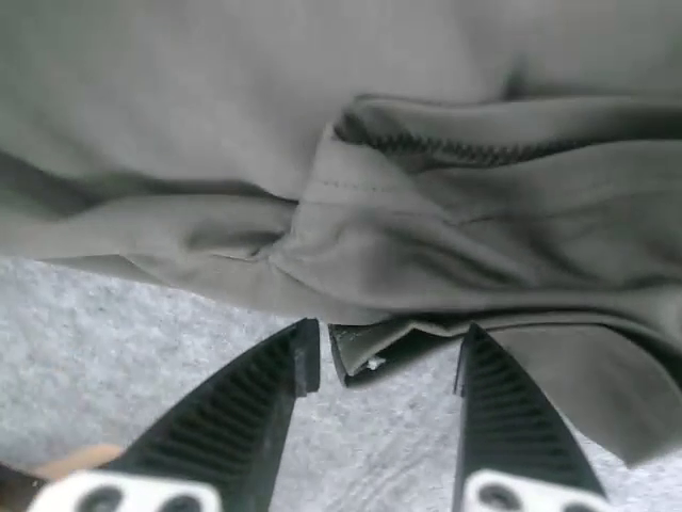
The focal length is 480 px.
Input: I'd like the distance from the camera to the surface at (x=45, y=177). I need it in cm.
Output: The depth is 15.8 centimetres.
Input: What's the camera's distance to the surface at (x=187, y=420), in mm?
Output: The camera is 90 millimetres from the surface at (x=187, y=420).
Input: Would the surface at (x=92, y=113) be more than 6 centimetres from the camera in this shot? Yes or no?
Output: yes
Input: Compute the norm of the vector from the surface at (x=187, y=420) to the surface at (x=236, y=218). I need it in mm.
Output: The distance is about 72 millimetres.
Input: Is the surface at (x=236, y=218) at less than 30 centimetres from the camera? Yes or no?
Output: yes
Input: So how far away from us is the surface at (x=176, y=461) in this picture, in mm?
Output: Roughly 81 millimetres.
